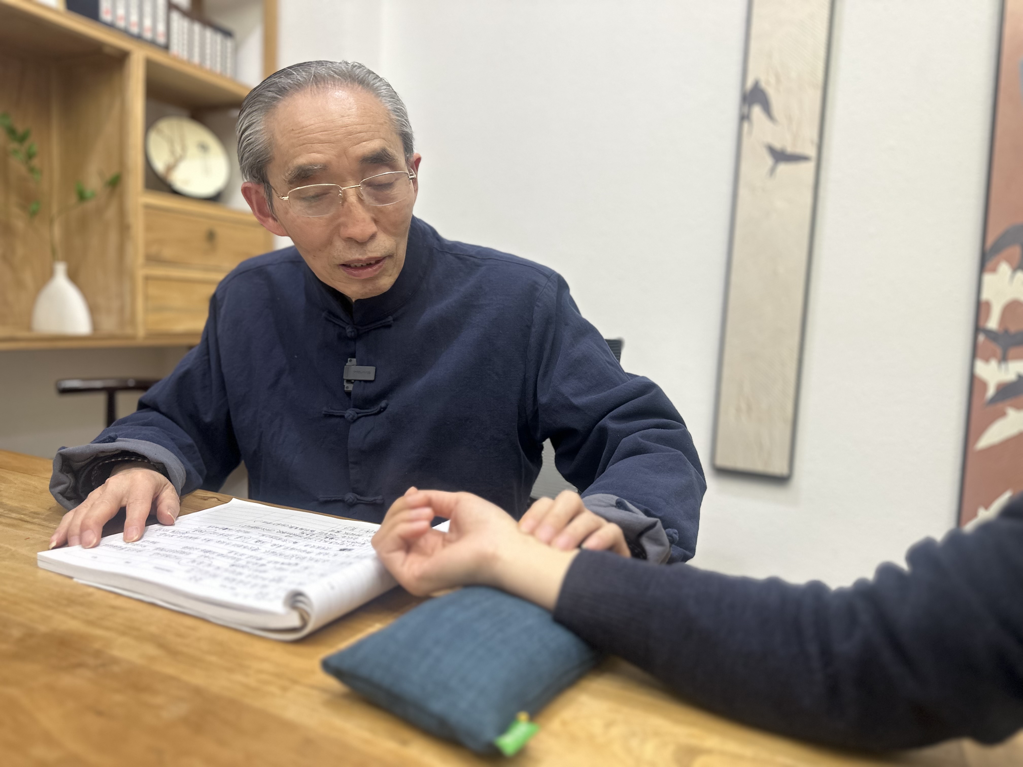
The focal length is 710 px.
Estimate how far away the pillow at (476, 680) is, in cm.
48.2
